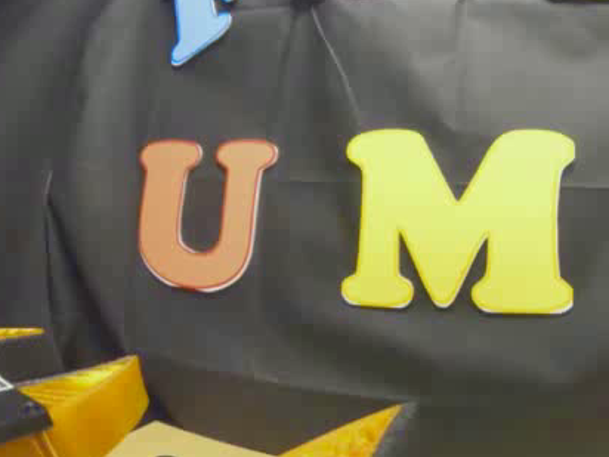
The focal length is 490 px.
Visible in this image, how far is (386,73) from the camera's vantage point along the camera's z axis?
2.483ft

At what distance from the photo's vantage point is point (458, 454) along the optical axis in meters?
0.663

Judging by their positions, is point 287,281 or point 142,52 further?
point 142,52

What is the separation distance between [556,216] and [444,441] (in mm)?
447

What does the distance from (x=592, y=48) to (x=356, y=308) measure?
2.057ft

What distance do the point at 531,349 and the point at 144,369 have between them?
2.463 feet

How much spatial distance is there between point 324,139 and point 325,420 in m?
0.527

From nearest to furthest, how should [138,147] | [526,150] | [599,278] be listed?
[599,278]
[526,150]
[138,147]

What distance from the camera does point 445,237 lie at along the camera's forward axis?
68.5 centimetres

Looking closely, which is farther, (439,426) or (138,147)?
(138,147)

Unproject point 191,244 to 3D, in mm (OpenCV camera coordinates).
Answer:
(-217, 34, 870)

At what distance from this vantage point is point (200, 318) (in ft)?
2.783

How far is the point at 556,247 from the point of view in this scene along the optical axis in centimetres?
61.1

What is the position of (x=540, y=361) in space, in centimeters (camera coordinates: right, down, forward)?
(32.8, 22.9, 60.7)

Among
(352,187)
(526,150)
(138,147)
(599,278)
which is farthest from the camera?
(138,147)

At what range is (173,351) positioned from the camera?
87.2cm

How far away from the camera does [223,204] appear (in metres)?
0.849

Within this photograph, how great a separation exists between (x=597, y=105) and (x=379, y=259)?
445 millimetres

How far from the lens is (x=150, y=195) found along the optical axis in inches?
36.21

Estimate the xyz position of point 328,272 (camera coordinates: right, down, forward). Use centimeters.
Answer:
(3.7, 7.9, 75.8)

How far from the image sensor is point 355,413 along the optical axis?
0.730 metres

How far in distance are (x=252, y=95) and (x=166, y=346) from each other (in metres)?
0.547

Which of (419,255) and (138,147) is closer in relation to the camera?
(419,255)
